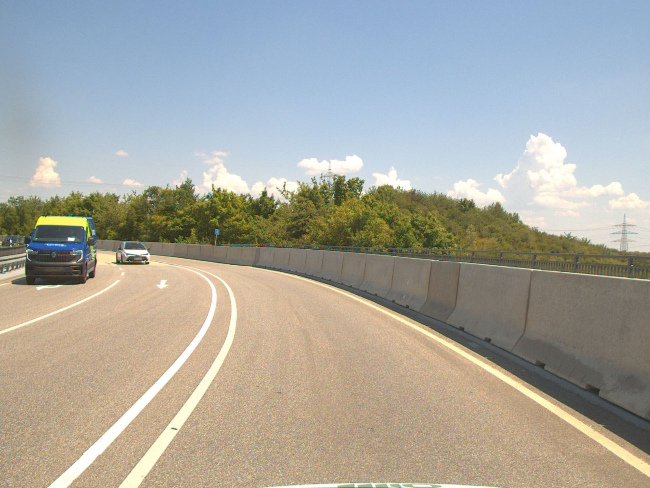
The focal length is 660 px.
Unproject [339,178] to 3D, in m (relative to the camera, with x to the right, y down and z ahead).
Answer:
(1.21, -5.08, 53.63)

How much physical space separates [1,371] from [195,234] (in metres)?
65.9

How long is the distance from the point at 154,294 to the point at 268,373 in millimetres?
13103

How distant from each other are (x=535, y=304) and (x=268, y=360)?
3.65m

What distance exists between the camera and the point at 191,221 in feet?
260

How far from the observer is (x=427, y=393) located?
6667mm

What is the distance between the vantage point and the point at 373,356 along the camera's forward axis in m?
9.03

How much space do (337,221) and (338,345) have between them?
1336 inches

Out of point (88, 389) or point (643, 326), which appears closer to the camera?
point (643, 326)

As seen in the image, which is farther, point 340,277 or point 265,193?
point 265,193

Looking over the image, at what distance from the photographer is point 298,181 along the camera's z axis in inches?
2223

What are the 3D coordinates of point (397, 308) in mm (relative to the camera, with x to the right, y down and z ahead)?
(1732, 1463, 15573)

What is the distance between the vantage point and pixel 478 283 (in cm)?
1140

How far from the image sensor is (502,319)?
9.93 meters

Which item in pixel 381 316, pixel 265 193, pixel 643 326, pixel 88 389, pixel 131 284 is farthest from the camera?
pixel 265 193

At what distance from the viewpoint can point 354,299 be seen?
18.0m

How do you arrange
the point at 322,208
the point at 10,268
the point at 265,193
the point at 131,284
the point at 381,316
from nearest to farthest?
the point at 381,316
the point at 131,284
the point at 10,268
the point at 322,208
the point at 265,193

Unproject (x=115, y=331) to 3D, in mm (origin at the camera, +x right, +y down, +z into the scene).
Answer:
(-3699, 1467, 11765)

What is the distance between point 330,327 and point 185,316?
3.55 m

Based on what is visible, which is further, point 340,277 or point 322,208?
point 322,208

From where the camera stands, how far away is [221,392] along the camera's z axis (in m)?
6.94

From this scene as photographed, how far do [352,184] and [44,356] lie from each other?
4632 cm

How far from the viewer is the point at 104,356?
30.1ft
